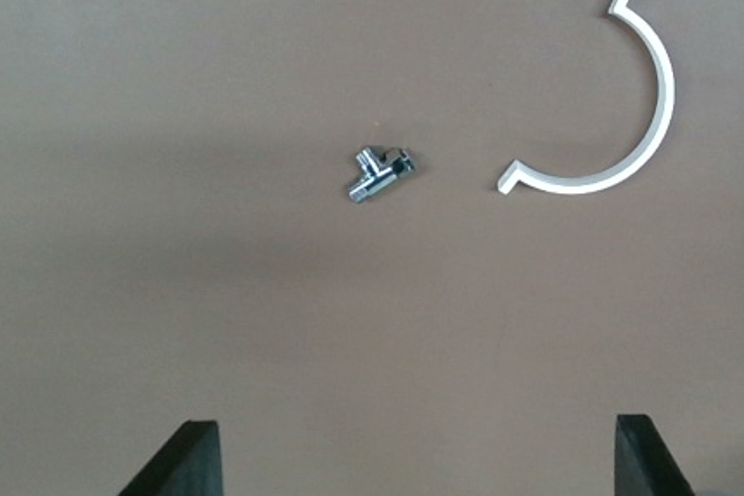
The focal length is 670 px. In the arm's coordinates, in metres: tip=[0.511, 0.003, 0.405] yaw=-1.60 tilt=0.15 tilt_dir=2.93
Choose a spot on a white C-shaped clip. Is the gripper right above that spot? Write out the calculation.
White C-shaped clip: at (518, 171)
Going straight down, the gripper lands at: (464, 138)
Error right in the picture ~ 0.044 m
Error up in the picture ~ -0.026 m
Picture right, in the arm's axes = (cos(yaw), sin(yaw)) = (cos(-1.60), sin(-1.60)) = (-0.029, -1.000)
Picture up, in the arm's axes = (-sin(yaw), cos(yaw)) = (1.000, -0.029)
Move = error right * picture right + error up * picture up = 0.044 * (-0.029, -1.000) + (-0.026) * (1.000, -0.029) = (-0.027, -0.043) m
New position = tip + move = (0.511, 0.003) + (-0.027, -0.043) = (0.484, -0.040) m
Distance to move = sqrt((-0.027)**2 + (-0.043)**2) = 0.051 m
Lined up (within 0.02 m)? 0.051 >= 0.02, so no
